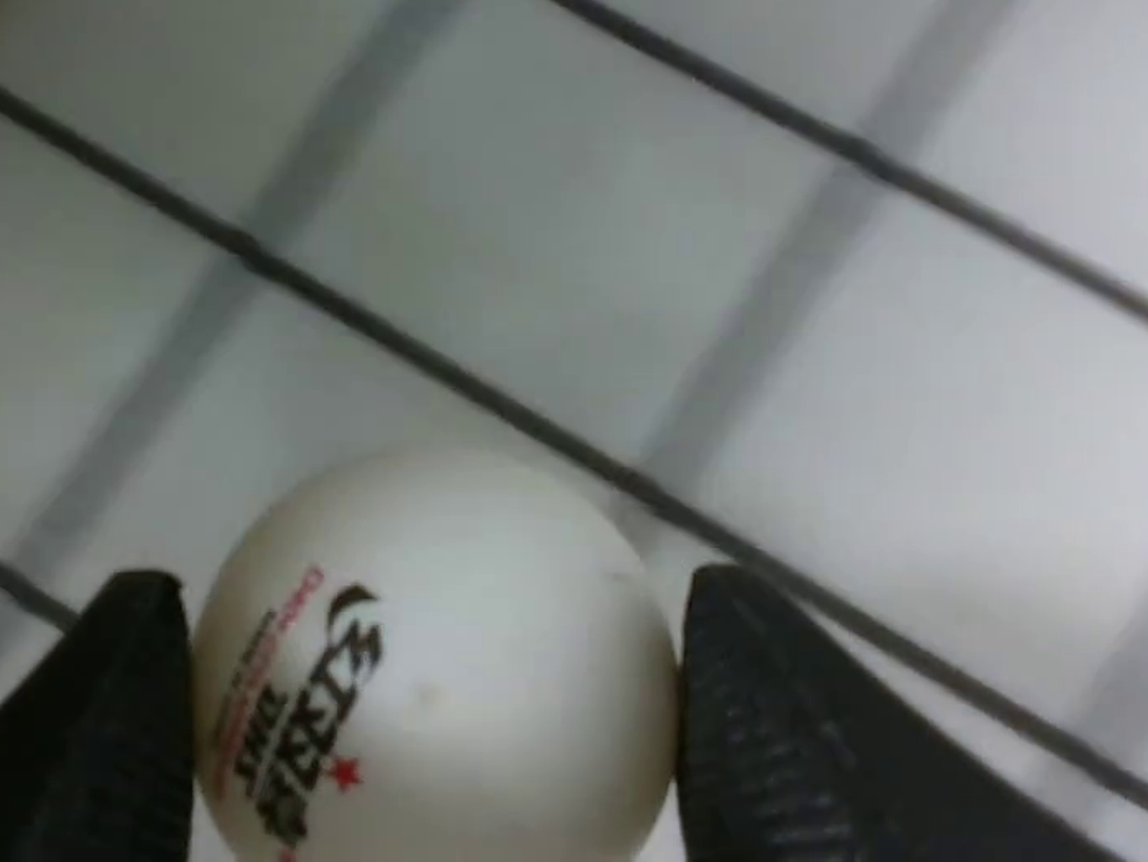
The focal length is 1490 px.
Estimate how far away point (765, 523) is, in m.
0.145
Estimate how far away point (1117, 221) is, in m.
0.148
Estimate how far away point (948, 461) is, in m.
0.145
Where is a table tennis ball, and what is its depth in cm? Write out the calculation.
Location: (435, 637)
Endpoints: (194, 656), (673, 656)
Size in pixels = 673 − 194 = 479 px
True size ≈ 3.4 cm
Distance from the camera = focal length × true size / size in pixels = 1490 × 3.4 / 479 = 10.6 cm
